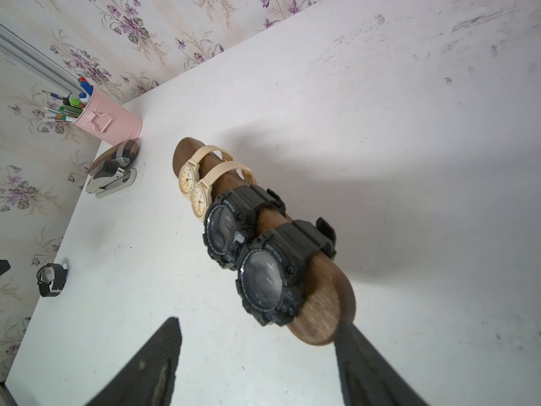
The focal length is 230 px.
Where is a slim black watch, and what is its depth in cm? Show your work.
Position in the image: (50, 279)
Edge pixels: (52, 263), (52, 296)
Size in pixels = 296 - 263 = 33 px
Physical size ≈ 7.0 cm
Distance from the camera = focal length · physical size / size in pixels = 230 · 7.0 / 33 = 48.8 cm
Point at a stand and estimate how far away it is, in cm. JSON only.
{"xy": [331, 309], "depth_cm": 13.5}
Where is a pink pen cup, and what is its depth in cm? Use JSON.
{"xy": [109, 121], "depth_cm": 50.7}
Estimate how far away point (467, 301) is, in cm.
16.7
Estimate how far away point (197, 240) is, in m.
0.33
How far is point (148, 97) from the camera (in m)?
0.61
